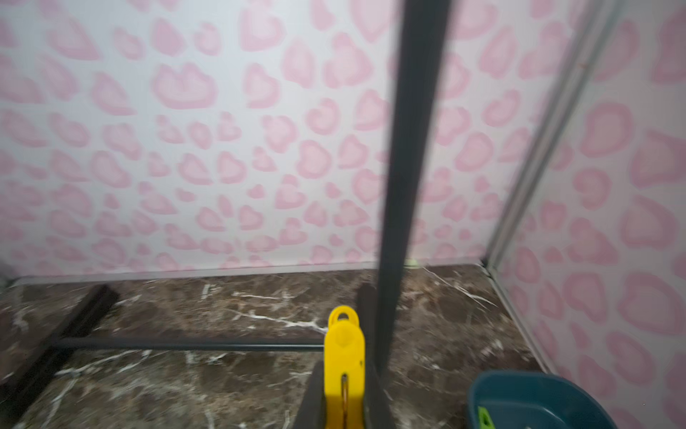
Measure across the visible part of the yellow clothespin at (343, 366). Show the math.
True size: about 1.2 cm
Edge pixels: (324, 366), (364, 366)
Size in the image = 364 - 324 = 40 px
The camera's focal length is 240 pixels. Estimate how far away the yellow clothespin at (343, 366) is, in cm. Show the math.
Depth = focal length * true size / size in the image = 240 * 1.2 / 40 = 7.2 cm
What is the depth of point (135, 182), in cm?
46.9
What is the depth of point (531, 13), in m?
0.334
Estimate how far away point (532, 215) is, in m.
0.479
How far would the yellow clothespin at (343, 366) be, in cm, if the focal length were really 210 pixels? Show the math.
Depth = focal length * true size / size in the image = 210 * 1.2 / 40 = 6.3 cm
